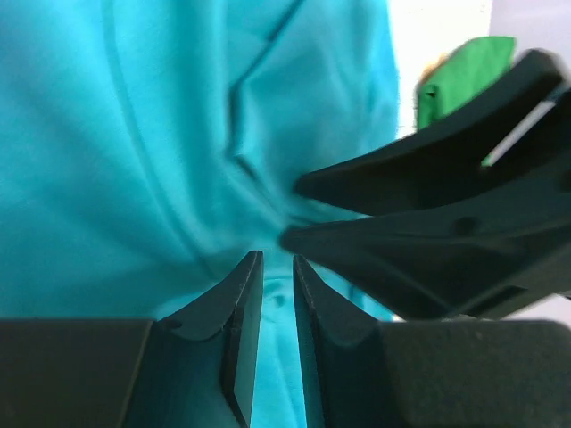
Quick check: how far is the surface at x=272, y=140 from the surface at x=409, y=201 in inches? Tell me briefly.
3.1 inches or so.
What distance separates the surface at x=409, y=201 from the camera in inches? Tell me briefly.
Estimated at 7.2 inches.
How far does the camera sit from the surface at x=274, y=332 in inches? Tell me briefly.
7.5 inches.
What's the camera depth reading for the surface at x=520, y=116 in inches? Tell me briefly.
Looks like 5.5 inches.
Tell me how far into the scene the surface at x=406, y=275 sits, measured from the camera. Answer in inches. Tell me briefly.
Around 5.9 inches.
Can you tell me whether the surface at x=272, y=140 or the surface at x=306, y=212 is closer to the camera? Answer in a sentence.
The surface at x=272, y=140 is closer to the camera.
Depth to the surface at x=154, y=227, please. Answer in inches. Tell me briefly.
4.8 inches or so.
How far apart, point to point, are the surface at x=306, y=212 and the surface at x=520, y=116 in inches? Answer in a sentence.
My estimate is 4.1 inches.
